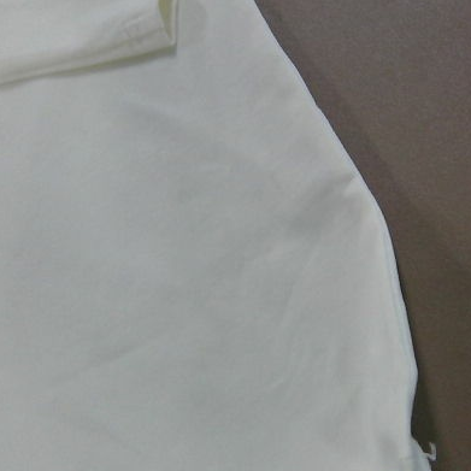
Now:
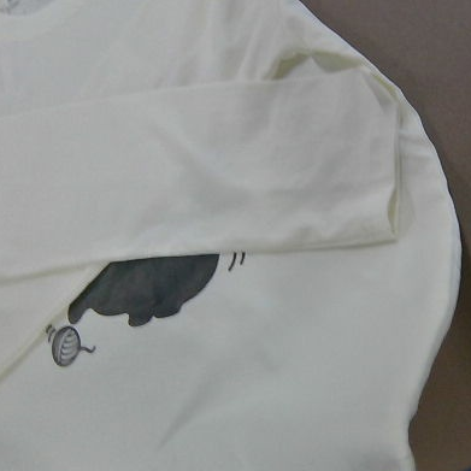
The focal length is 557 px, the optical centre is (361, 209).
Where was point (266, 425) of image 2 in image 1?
out of view
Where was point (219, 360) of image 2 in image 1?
out of view
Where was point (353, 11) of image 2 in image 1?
out of view
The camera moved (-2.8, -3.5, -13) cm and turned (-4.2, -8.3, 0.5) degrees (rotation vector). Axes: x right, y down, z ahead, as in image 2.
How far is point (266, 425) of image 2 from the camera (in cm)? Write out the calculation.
In image 1: out of view, so can't triangulate
Depth by eye ≈ 33.5 cm
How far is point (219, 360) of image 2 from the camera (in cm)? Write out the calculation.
In image 1: out of view, so can't triangulate
Depth by eye ≈ 35.9 cm
